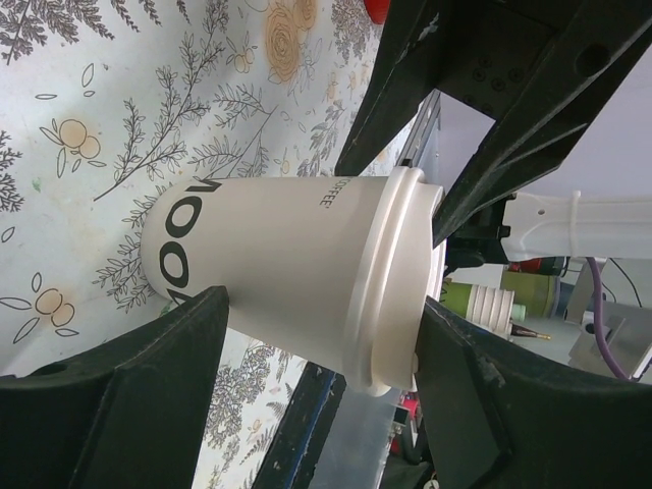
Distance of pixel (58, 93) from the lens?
Looks like 5.3in.
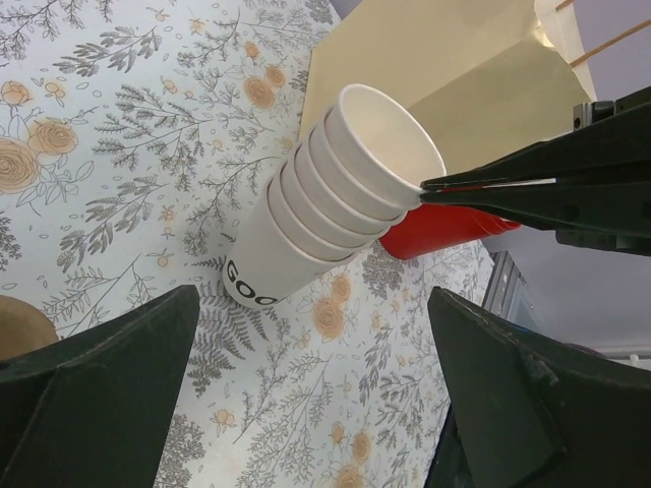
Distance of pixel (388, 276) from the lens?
Looks like 20.7in.
